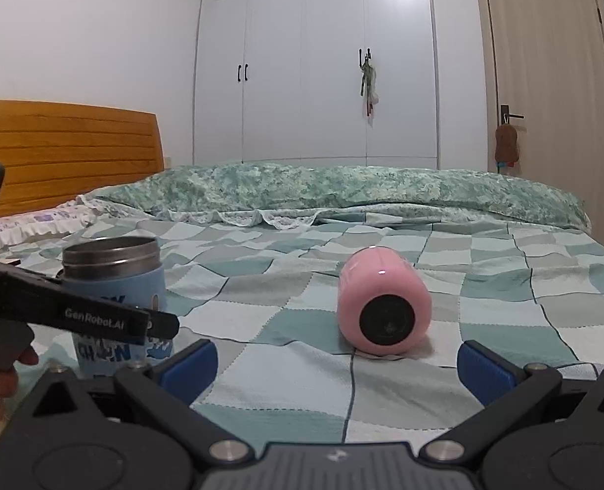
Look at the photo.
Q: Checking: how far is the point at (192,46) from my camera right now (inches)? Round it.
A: around 96 in
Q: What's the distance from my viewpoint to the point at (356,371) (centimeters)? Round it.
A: around 26 cm
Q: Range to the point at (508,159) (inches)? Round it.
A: around 72 in
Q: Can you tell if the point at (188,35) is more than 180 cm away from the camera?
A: yes
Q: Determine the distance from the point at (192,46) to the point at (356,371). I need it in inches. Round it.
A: around 112 in
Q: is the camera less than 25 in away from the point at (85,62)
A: no
